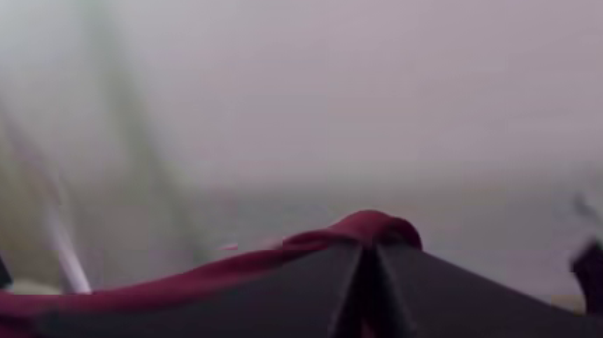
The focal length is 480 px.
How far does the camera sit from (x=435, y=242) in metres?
0.74

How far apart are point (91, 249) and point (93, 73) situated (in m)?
0.52

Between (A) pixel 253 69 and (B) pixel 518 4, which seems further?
(A) pixel 253 69

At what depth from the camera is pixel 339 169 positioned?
30.20 inches

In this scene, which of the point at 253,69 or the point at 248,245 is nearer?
the point at 253,69

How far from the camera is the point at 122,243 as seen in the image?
1.14 metres

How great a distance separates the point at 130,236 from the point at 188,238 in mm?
192

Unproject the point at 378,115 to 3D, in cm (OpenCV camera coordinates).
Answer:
(11.2, -7.9, 69.5)

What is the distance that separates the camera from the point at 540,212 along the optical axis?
637 mm

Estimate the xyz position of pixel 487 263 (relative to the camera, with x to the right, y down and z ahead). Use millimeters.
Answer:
(287, 153, 705)

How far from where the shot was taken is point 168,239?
1053 millimetres

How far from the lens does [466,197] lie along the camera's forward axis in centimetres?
68.5

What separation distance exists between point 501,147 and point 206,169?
1.752 feet

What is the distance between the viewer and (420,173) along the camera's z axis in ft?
2.31

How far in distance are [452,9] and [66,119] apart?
0.88 meters

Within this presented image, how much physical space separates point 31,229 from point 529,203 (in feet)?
4.54

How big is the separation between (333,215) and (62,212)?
815 millimetres

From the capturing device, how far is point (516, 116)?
60.0 cm

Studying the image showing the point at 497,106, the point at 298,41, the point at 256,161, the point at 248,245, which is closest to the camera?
the point at 497,106

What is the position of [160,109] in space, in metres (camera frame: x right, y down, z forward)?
(-0.270, -0.108, 0.883)

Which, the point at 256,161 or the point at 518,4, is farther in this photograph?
the point at 256,161

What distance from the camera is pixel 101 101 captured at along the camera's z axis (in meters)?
0.94

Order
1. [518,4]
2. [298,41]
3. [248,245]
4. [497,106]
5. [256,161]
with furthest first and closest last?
[248,245], [256,161], [298,41], [497,106], [518,4]
